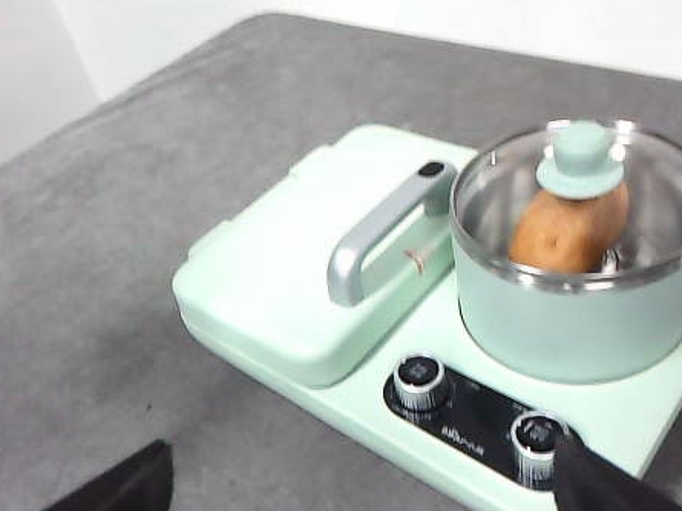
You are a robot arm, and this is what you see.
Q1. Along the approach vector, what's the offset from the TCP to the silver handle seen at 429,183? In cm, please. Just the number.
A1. 38

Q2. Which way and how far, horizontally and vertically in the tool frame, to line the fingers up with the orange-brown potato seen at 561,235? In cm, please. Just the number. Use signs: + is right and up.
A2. 12, -5

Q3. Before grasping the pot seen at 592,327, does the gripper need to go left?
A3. no

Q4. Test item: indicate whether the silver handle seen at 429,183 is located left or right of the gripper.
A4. right

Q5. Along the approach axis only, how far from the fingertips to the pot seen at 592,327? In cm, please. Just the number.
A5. 26

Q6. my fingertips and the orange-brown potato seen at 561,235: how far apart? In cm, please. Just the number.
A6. 33

